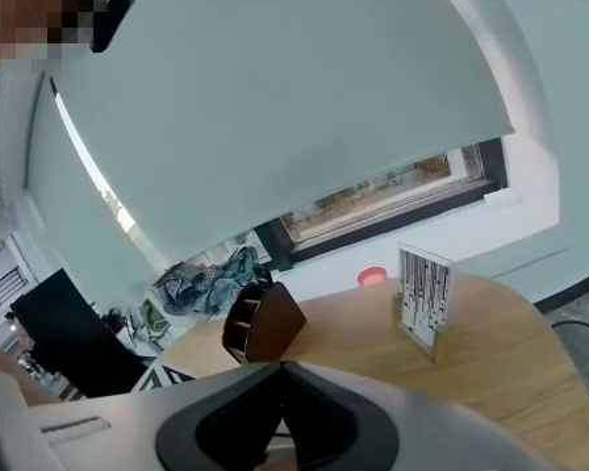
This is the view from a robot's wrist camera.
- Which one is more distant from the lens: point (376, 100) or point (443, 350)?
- point (376, 100)
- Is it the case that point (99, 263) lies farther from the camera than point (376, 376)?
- yep
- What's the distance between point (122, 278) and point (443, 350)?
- 75.6 inches
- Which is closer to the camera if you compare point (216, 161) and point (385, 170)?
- point (385, 170)
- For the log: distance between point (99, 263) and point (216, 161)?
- 63.7 inches
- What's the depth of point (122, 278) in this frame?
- 49.3 inches
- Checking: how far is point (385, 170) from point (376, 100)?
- 8.0 inches
